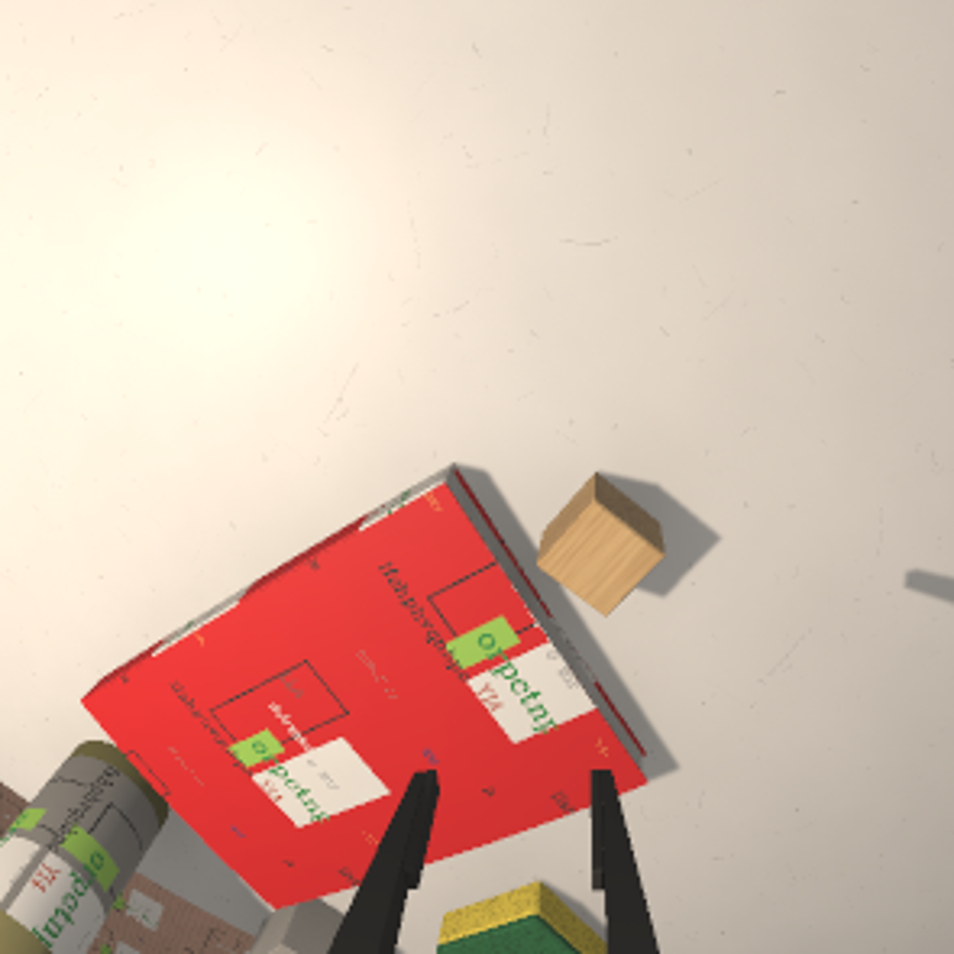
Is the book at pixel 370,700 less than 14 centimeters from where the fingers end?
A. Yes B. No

B

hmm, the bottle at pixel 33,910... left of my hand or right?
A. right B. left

B

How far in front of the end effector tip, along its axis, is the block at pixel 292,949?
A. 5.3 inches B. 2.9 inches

A

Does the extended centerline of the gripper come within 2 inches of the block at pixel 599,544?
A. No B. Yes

B

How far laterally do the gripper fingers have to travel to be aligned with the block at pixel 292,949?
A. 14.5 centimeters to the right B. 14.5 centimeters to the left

B

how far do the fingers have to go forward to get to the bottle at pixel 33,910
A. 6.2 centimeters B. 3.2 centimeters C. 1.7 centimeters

A

